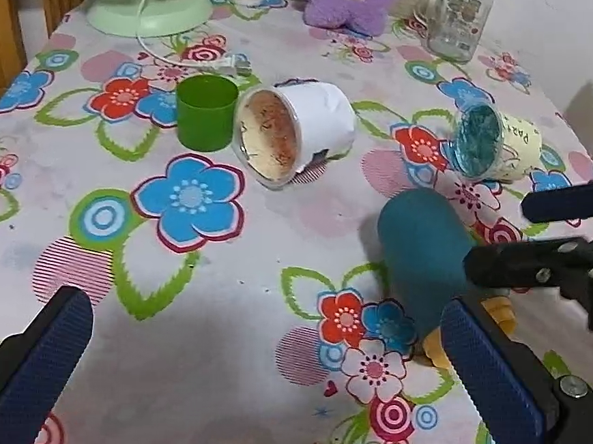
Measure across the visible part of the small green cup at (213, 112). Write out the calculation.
True size ≈ 4.5 cm
Edge pixels: (177, 112), (234, 112)
Size in the image = 234 − 177 = 57 px
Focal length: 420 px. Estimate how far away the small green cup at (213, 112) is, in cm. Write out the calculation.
Distance = focal length × true size / size in the image = 420 × 4.5 / 57 = 33.2 cm
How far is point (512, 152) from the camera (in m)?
0.318
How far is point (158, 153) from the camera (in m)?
0.336
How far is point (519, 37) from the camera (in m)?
0.656
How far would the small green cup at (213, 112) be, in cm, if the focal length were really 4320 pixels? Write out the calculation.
Distance = focal length × true size / size in the image = 4320 × 4.5 / 57 = 341.1 cm
